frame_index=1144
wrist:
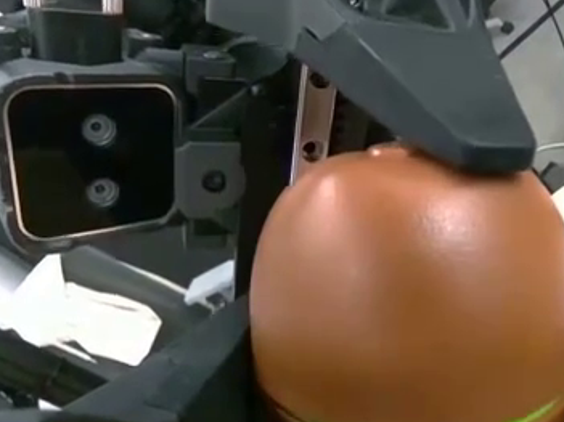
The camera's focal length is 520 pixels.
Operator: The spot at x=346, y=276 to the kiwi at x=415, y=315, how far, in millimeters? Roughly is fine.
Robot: 10
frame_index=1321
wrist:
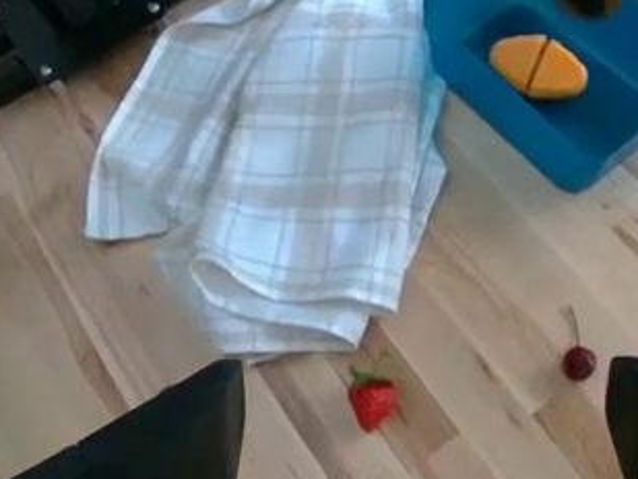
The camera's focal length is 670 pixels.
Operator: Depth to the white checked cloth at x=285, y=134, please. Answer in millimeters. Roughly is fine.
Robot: 525
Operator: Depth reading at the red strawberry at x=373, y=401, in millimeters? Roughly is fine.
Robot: 422
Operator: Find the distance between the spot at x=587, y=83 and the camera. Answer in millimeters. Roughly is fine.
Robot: 528
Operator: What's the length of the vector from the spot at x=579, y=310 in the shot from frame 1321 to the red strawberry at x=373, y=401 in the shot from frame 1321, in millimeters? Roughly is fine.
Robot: 160
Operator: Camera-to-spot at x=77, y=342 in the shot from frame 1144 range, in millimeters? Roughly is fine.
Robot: 1723
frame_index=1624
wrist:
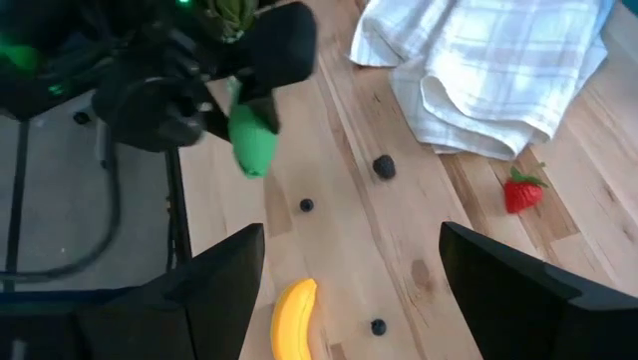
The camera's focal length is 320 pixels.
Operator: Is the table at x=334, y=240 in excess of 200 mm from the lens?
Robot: yes
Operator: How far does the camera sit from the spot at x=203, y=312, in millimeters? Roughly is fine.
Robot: 65
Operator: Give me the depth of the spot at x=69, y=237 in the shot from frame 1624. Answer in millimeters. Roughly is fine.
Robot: 1567
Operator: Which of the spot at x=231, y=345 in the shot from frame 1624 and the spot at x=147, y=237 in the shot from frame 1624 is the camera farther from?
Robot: spot at x=147, y=237 in the shot from frame 1624
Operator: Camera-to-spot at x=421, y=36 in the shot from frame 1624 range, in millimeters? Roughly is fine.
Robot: 392
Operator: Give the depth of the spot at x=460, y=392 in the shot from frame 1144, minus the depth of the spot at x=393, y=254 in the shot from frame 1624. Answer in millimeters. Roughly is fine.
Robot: -279
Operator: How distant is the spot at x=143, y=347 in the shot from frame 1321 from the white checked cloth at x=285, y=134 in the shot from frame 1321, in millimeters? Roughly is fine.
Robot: 192
